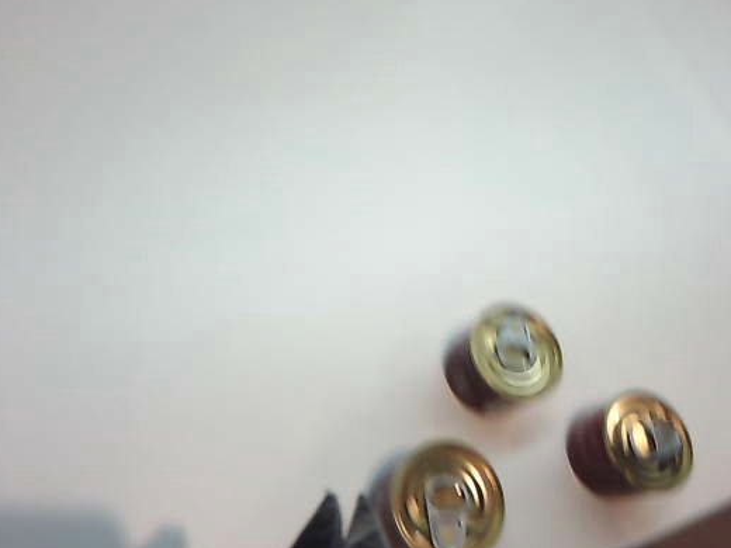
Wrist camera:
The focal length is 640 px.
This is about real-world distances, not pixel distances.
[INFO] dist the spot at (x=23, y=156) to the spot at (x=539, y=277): 12.3 inches.
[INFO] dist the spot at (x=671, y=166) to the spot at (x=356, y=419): 14.2 inches.
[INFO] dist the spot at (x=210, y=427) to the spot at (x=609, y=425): 7.9 inches.
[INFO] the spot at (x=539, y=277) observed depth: 16.4 inches.
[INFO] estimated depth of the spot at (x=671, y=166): 20.4 inches.
